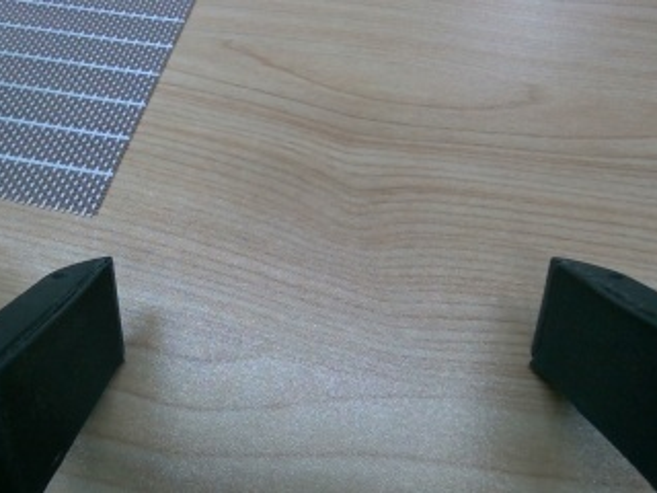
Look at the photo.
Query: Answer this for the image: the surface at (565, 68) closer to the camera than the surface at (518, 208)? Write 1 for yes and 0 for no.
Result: 0
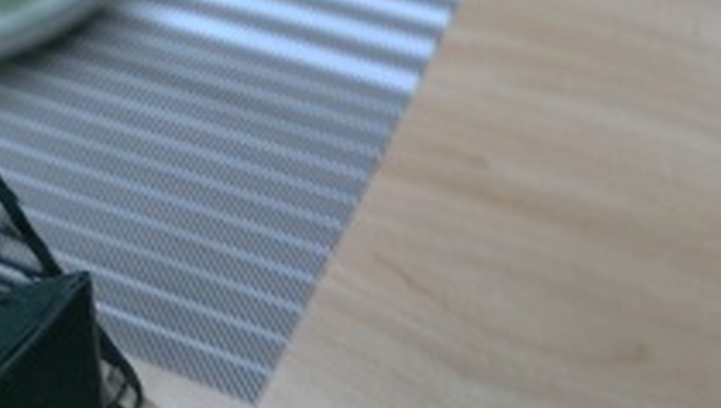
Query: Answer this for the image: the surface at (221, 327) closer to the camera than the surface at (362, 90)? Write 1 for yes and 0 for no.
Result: 1
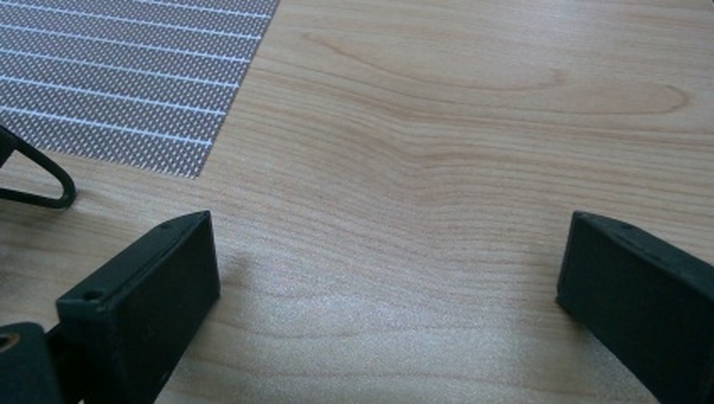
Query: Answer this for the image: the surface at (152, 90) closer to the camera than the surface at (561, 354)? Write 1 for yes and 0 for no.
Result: 0
